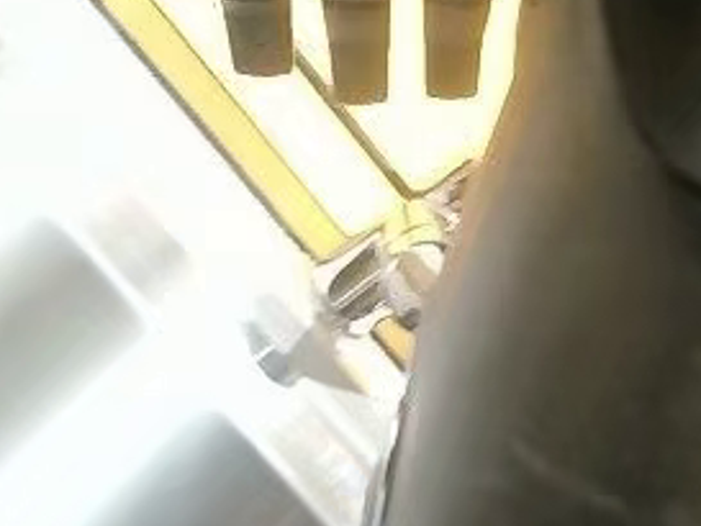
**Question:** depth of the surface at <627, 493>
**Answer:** Around 2.7 inches.

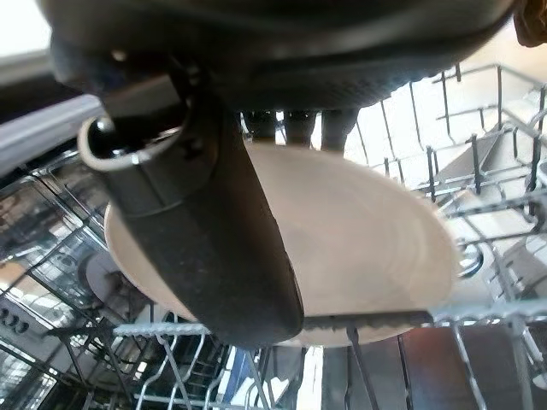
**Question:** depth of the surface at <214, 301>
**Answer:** Around 3.0 inches.

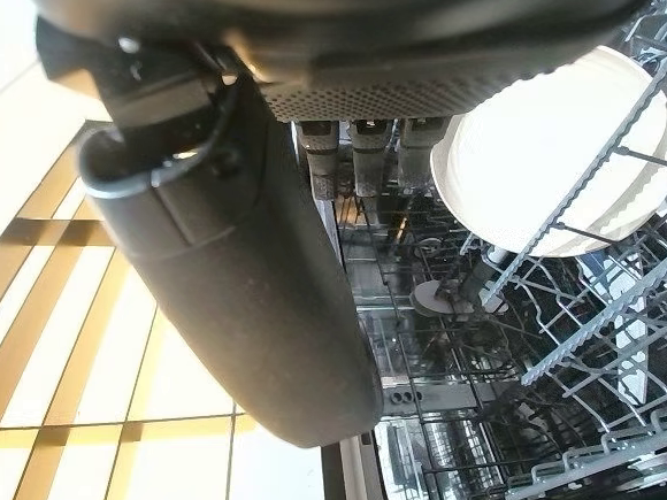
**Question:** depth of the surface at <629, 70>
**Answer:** Around 10.6 inches.

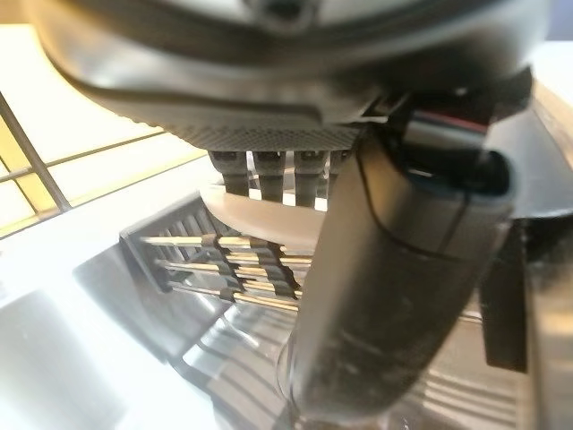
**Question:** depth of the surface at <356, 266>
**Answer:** Around 2.3 inches.

